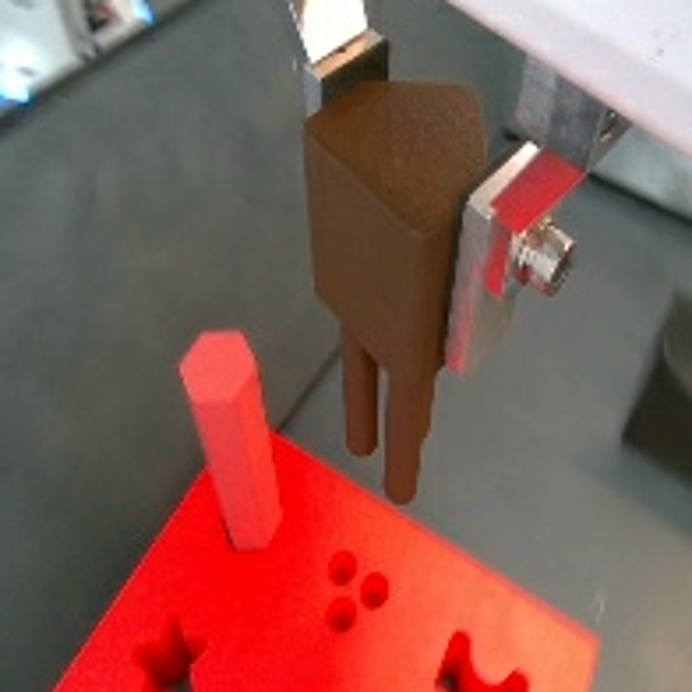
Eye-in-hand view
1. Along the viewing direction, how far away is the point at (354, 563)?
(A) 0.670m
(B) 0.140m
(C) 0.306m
(C)
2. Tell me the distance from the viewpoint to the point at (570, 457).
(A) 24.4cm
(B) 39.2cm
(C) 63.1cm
(B)
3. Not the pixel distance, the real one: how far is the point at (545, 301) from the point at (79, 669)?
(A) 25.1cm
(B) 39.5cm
(B)
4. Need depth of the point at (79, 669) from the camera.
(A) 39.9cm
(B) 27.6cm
(B)
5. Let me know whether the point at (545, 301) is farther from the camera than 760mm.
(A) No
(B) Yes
(A)
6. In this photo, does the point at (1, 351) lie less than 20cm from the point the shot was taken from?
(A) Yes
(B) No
(B)
